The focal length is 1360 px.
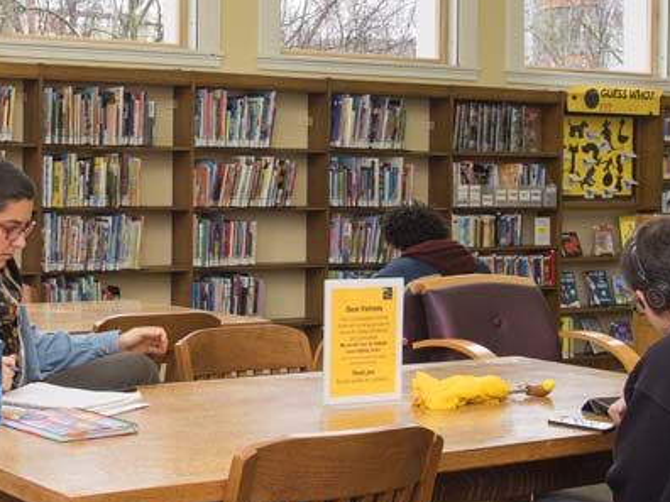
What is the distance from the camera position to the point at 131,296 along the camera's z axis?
7.70 meters

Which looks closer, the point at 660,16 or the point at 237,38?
the point at 237,38

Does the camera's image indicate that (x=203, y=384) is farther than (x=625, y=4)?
No

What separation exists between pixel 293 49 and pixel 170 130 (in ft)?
3.75

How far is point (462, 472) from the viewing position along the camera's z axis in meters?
2.79

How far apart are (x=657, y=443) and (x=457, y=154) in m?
6.58

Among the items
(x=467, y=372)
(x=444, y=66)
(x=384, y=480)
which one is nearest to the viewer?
(x=384, y=480)

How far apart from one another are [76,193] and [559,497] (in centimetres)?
482

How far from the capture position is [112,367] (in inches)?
132

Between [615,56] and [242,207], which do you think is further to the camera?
[615,56]

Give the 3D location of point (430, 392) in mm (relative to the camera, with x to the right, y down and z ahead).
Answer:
(215, 324, 3191)

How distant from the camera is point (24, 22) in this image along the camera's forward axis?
7607 mm

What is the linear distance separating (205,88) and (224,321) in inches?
132

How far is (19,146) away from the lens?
7234mm

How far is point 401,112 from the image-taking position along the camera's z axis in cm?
877

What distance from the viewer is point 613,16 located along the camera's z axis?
33.8 ft

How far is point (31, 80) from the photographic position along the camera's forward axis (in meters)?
7.22

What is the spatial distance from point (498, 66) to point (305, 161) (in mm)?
1733

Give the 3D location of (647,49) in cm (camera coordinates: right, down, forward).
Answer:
(230, -150, 1045)

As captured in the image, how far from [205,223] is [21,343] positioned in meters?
4.70

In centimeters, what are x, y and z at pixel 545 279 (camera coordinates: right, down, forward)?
(140, 19, 946)

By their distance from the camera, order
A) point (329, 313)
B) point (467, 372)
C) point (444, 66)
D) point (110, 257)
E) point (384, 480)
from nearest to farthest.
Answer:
point (384, 480) → point (329, 313) → point (467, 372) → point (110, 257) → point (444, 66)

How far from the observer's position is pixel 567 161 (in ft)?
31.7
